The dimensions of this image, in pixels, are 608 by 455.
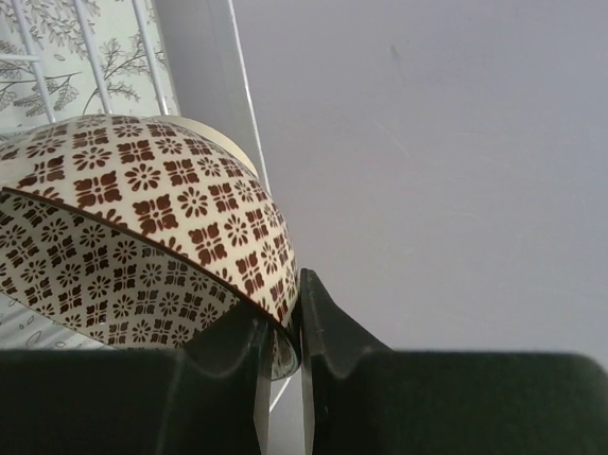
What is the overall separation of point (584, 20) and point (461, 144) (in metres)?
0.092

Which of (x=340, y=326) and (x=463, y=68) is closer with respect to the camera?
(x=340, y=326)

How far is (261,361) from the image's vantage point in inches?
3.84

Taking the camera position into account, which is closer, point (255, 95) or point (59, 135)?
point (59, 135)

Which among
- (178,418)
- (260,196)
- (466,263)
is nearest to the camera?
(178,418)

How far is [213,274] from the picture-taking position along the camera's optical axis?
0.089 meters

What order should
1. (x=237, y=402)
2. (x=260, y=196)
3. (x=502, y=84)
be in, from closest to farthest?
(x=237, y=402) < (x=260, y=196) < (x=502, y=84)

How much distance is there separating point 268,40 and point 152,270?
19.9 centimetres

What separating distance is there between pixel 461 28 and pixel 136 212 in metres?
0.247

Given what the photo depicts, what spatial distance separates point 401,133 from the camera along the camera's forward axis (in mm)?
287

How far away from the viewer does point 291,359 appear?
0.123 meters

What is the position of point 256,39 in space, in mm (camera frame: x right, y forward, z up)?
(-35, 300, 136)

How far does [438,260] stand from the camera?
1.004ft

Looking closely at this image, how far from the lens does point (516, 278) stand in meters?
0.292

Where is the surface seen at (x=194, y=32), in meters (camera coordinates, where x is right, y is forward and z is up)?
(-0.083, 0.311, 0.148)

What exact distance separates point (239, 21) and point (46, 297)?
232 millimetres

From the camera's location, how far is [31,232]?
0.491 ft

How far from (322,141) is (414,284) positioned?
0.420 ft

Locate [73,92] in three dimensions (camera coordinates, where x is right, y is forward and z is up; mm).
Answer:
(-126, 221, 73)

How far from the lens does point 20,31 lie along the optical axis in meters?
0.196

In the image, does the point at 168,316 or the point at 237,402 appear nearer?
the point at 237,402

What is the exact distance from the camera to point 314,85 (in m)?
0.296

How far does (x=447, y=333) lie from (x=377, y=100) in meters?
0.182
